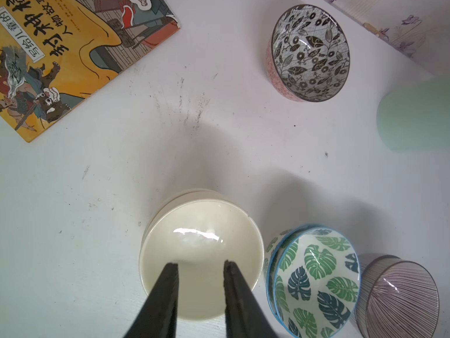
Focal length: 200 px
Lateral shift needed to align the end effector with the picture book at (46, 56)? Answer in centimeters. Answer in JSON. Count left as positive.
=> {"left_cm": 17.5}
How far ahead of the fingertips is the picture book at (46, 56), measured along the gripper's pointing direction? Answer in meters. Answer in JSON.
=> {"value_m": 0.186}
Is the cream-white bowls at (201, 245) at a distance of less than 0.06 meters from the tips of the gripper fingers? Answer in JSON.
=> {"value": false}
